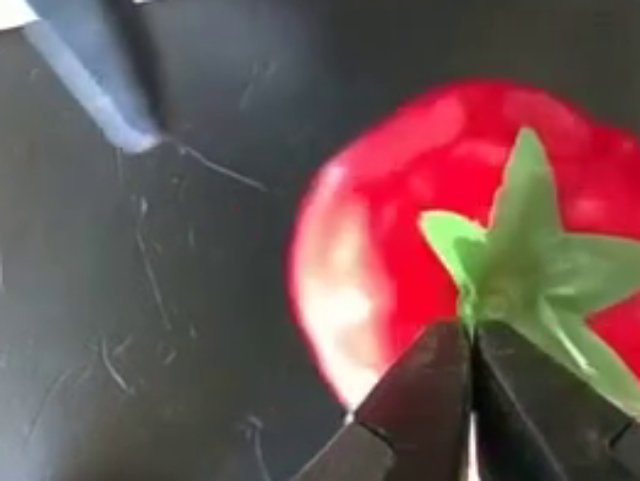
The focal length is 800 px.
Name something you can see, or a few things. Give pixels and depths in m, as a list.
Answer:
- red fruit [489,241]: 0.111 m

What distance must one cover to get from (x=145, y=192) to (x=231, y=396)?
0.07 meters

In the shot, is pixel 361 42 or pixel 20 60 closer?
pixel 361 42

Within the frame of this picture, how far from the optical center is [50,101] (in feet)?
0.88

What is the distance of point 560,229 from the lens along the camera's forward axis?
11.3 centimetres

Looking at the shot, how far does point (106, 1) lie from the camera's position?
9.2cm

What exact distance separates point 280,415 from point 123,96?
16.9 centimetres

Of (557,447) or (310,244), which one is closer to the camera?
(557,447)

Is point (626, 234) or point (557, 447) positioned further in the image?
point (626, 234)

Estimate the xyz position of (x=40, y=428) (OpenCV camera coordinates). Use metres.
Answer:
(-0.092, 0.062, 0.275)

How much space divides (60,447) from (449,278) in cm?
19.9

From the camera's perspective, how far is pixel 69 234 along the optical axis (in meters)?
0.27

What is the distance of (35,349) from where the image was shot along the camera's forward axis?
0.27m

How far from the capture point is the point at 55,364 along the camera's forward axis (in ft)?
0.89

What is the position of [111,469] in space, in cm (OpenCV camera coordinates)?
(-6.7, 7.5, 26.8)

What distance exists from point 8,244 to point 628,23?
208mm

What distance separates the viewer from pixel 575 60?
0.720 ft

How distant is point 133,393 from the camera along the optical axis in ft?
0.87
